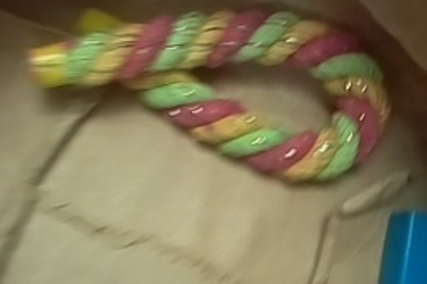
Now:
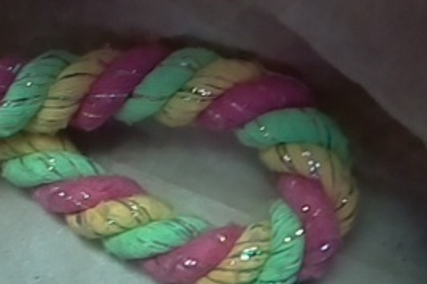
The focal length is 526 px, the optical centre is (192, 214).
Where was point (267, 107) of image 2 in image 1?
[336, 52]
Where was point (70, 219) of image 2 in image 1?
[197, 130]
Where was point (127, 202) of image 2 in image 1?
[241, 116]
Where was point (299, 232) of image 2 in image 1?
[356, 133]
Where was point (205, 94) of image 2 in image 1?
[294, 43]
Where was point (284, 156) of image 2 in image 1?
[346, 85]
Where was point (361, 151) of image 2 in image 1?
[386, 82]
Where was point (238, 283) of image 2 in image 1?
[317, 167]
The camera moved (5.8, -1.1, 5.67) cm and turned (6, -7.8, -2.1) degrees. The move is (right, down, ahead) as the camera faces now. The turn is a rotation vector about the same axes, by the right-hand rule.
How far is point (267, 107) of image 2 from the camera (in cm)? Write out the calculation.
In image 1: (336, 52)
Lens distortion: small
Corrected for the turn = (336, 52) rotated by (-6, 7.8, 2.1) degrees = (417, 111)
Parallax in x = 417 − 267 = 150 px
Pixels from centre = 417 − 192 = 225 px
Depth = (focal length × move right − pixels from centre × move ahead) / parallax = (526 × 5.8 − 225 × 5.67) / 150 = (3050.8 − 1275.75) / 150 = 1775.05 / 150 = 11.8 cm
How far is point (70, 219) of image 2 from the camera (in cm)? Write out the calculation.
In image 1: (197, 130)
Lens distortion: small
Corrected for the turn = (197, 130) rotated by (-6, 7.8, 2.1) degrees = (271, 187)
Parallax in x = 271 − 70 = 201 px
Pixels from centre = 271 − 192 = 79 px
Depth = (focal length × move right − pixels from centre × move ahead) / parallax = (526 × 5.8 − 79 × 5.67) / 201 = (3050.8 − 447.93) / 201 = 2602.87 / 201 = 12.9 cm
